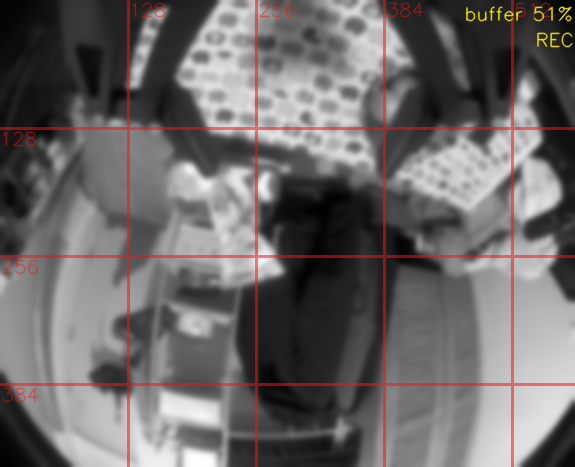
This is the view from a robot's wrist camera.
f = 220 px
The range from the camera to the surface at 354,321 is 61.1 centimetres.
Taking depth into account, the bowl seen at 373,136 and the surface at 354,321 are 50.9 centimetres apart.
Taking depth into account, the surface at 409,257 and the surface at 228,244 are 93.6 centimetres apart.
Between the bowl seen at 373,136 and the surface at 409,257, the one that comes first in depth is the bowl seen at 373,136.
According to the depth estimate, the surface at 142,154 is 93.4 centimetres from the camera.
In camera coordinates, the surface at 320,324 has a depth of 59.1 centimetres.
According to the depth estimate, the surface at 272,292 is 65.2 centimetres from the camera.
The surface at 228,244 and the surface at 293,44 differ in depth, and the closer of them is the surface at 293,44.
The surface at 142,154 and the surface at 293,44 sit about 106.0 centimetres from each other.
